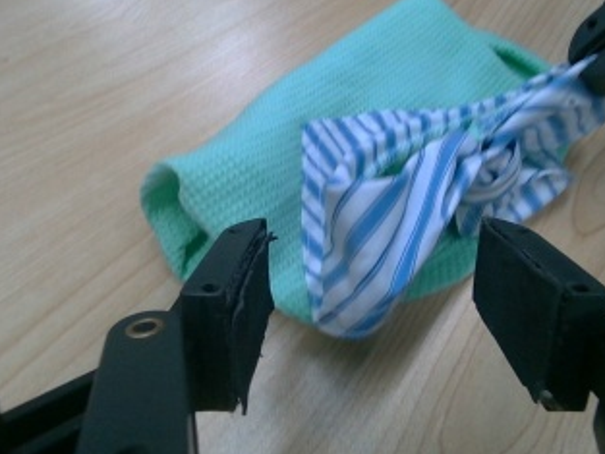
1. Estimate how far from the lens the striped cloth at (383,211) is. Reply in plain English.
It's 11.4cm away.
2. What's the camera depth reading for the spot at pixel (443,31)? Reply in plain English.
It's about 19.2cm away.
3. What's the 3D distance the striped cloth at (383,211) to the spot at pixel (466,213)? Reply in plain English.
Looks like 4.8cm.
